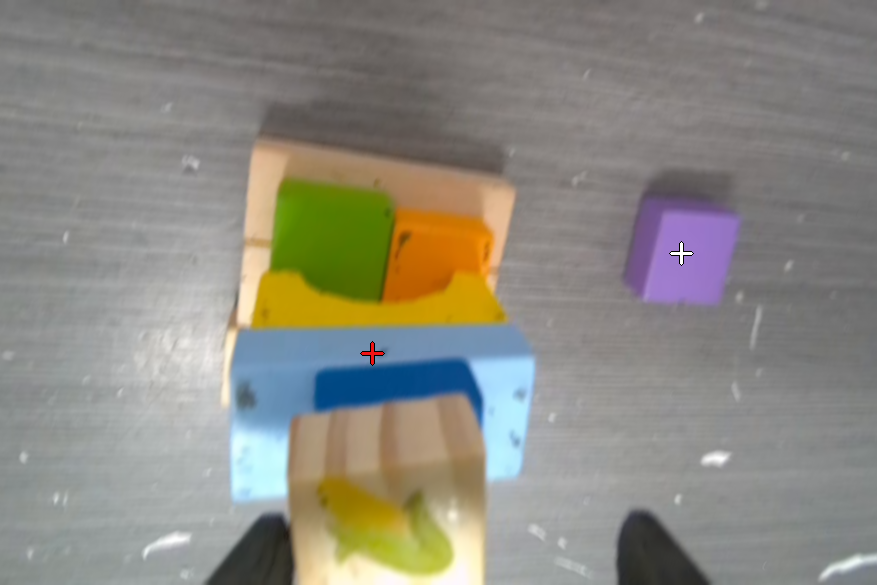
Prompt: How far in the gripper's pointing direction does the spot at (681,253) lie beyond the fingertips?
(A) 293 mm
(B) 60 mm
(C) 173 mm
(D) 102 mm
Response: D

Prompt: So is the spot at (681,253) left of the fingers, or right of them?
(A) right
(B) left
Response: A

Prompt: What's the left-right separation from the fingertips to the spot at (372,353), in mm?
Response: Left 14 mm.

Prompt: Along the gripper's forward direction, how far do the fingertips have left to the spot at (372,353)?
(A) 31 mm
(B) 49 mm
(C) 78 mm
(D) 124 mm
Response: A

